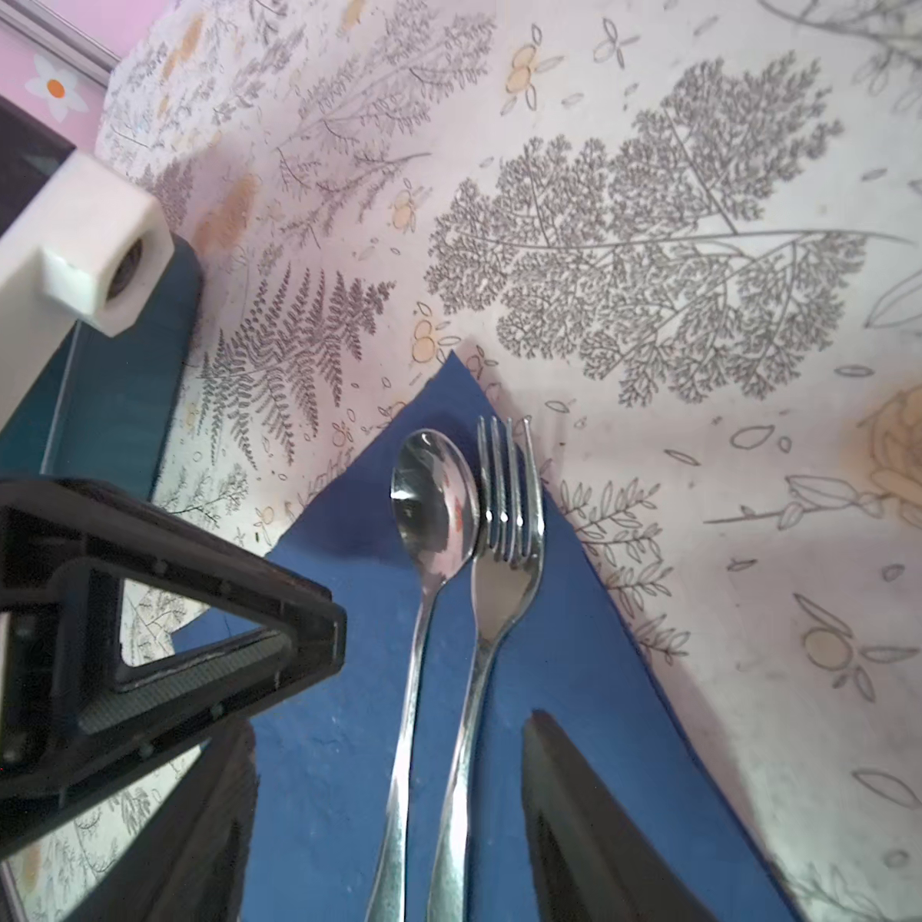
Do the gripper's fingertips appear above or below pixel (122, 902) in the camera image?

above

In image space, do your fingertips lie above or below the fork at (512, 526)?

below

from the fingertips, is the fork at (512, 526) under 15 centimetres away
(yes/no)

yes

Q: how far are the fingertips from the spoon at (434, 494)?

8.2 centimetres

